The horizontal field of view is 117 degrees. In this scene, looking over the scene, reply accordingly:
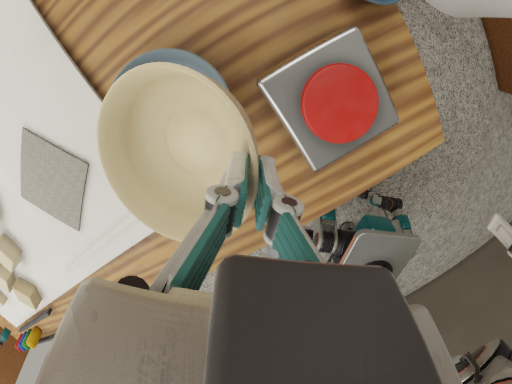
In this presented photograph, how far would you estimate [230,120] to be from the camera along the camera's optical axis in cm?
18.1

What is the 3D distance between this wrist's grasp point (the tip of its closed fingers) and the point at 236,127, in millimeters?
41

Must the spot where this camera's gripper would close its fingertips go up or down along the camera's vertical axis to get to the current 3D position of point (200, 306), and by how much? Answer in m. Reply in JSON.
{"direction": "down", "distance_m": 0.034}

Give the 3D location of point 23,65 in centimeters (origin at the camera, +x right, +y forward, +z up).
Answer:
(-41.5, 26.9, 22.6)

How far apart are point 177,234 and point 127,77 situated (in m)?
0.129

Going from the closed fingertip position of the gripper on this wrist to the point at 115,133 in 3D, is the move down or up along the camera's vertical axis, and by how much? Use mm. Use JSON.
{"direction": "up", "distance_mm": 40}

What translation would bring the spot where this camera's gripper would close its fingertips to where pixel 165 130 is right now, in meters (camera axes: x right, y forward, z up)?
(-0.077, 0.036, 0.045)

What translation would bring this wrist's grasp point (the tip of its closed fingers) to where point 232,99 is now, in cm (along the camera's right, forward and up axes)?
(-1.0, -3.3, 4.5)

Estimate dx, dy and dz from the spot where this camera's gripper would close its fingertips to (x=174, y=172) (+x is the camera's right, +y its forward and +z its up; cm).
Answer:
(-7.2, 5.1, 0.9)

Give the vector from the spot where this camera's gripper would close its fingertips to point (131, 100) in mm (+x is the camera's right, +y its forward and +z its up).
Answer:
(-96, 2, 64)

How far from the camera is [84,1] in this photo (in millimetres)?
247

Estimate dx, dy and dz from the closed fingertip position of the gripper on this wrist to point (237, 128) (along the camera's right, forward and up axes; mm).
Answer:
(-10, 9, 38)

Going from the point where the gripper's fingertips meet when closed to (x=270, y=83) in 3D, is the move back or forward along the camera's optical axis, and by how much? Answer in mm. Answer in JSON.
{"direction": "forward", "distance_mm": 104}

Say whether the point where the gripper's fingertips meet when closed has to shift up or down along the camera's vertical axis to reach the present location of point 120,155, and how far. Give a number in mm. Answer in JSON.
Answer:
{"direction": "up", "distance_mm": 23}

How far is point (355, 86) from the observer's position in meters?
0.259

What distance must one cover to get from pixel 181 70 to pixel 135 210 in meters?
0.131

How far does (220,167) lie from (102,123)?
10.6cm

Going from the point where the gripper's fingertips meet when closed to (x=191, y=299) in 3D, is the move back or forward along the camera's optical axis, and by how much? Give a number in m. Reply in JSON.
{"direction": "back", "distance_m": 0.121}

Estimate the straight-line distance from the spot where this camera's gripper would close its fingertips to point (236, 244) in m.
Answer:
0.339

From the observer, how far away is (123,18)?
0.900 ft
